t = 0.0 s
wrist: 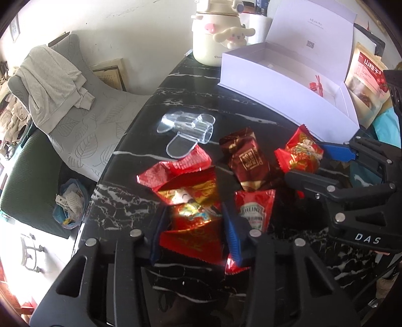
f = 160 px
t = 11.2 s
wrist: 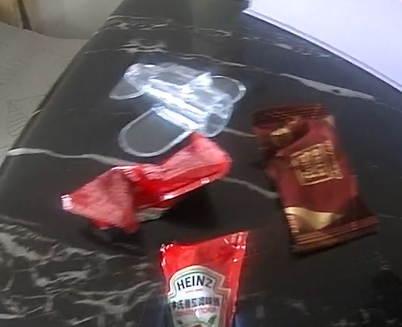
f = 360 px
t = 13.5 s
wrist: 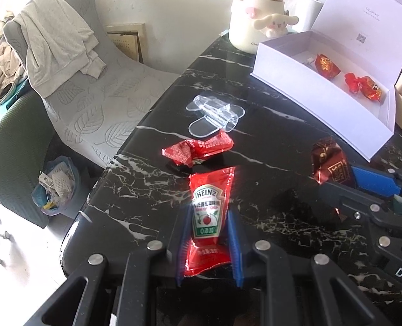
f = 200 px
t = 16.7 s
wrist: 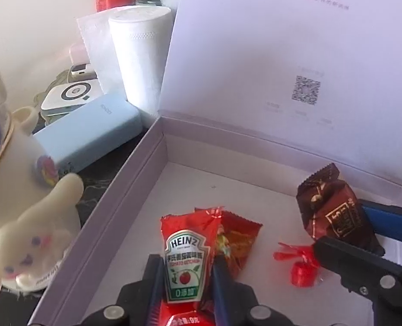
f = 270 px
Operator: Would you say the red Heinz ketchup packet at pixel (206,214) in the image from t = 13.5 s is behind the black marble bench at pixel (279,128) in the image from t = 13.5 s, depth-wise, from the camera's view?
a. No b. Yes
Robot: a
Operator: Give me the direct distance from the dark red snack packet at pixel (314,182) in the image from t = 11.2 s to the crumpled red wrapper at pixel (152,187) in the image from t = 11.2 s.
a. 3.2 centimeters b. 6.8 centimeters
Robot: b
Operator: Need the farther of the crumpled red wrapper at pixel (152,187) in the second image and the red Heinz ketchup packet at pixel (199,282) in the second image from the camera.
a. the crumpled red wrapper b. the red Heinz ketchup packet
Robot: a
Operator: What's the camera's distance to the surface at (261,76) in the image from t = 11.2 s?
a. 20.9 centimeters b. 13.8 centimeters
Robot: a
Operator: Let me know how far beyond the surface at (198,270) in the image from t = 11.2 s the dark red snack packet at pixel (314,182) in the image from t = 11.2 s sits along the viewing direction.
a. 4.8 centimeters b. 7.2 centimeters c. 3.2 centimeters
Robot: c
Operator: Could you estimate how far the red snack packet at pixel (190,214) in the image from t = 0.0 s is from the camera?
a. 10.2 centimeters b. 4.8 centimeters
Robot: a
